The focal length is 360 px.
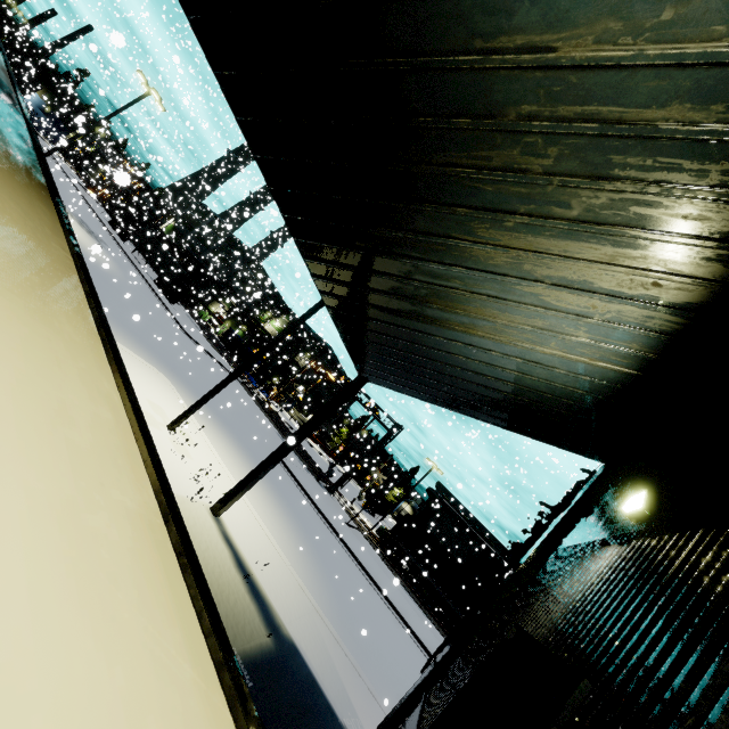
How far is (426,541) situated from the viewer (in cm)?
3456

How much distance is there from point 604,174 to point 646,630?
349cm

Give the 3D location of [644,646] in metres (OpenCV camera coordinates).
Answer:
(1.65, 1.66, 2.15)

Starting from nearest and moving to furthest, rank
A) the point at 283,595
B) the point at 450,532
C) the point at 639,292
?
the point at 639,292 → the point at 283,595 → the point at 450,532

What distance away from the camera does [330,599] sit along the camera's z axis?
42.2ft

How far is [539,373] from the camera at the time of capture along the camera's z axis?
6.31 metres

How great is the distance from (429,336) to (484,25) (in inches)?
182

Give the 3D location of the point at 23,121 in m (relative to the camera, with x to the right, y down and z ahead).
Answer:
(-2.73, -1.94, 2.91)

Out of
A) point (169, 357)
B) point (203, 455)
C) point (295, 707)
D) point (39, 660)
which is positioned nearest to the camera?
point (39, 660)

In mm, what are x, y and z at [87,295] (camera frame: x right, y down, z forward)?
(-1254, -311, 1647)

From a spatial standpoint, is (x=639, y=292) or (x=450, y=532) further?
(x=450, y=532)

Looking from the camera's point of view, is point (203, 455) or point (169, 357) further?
point (169, 357)

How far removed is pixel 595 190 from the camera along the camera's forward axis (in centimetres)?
338

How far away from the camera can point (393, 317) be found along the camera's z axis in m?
6.86

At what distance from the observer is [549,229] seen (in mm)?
3916

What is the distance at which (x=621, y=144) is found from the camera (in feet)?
9.78

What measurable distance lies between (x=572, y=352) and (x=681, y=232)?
235 centimetres

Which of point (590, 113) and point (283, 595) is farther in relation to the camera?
point (283, 595)

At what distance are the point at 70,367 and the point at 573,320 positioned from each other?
5.33 m

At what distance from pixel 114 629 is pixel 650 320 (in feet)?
17.8

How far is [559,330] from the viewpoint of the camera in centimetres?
518

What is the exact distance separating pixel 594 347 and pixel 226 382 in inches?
393

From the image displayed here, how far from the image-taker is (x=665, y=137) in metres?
2.82
